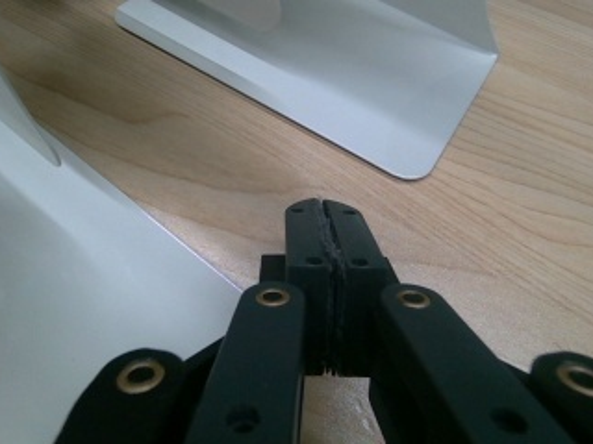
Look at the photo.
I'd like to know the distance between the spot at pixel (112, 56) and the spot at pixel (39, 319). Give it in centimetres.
approx. 10.0cm

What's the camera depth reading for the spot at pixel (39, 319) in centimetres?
approx. 9.8cm

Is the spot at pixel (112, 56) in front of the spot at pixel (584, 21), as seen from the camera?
yes

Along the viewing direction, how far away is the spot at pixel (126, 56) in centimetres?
approx. 14.8cm

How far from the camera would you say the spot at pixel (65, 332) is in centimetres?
approx. 9.7cm

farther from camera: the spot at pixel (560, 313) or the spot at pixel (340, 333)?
the spot at pixel (560, 313)

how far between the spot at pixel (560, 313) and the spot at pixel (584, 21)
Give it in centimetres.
approx. 15.6cm

